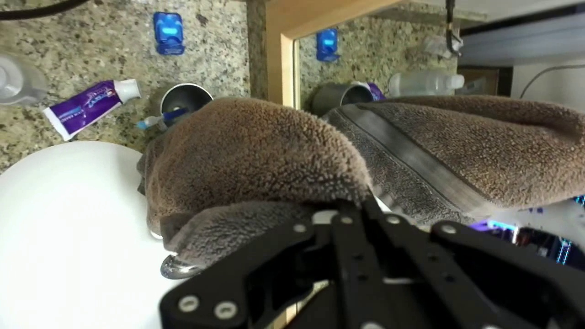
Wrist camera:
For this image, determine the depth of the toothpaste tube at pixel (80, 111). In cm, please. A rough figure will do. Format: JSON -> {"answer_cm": 50}
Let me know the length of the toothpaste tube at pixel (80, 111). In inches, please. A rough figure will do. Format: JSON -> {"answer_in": 5}
